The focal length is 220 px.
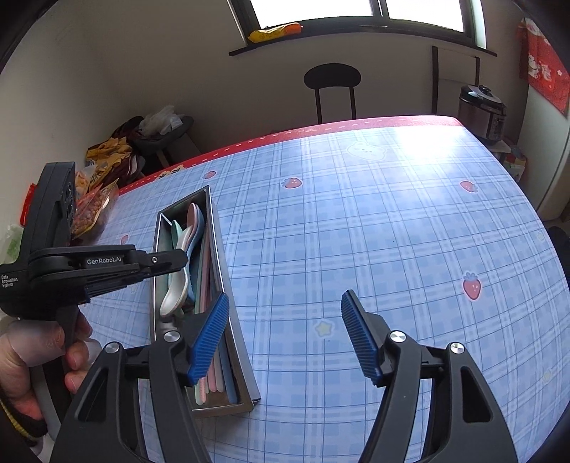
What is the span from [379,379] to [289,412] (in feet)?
0.446

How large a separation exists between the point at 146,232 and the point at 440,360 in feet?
1.440

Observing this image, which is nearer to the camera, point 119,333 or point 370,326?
point 370,326

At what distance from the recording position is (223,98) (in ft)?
3.102

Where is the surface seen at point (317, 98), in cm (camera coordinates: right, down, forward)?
(14.9, -61.1, 81.9)

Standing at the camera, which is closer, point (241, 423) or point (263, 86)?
point (241, 423)

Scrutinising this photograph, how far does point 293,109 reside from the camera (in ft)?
3.283

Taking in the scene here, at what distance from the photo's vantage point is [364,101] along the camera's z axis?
942 millimetres

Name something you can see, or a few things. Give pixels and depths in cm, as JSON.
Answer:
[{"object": "table", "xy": [392, 232], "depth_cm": 22.6}]

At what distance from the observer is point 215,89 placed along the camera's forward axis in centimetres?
90.1

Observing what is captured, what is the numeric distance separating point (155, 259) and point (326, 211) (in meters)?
0.200

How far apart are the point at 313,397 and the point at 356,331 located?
11.1 cm

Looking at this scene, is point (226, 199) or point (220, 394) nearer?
point (220, 394)

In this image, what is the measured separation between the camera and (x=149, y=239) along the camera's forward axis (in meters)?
0.336

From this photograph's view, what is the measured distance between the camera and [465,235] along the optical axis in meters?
0.192

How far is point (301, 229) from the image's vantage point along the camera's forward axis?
0.861 feet

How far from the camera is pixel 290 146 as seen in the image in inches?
15.13

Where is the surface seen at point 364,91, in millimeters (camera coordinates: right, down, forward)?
(416, -757, 898)
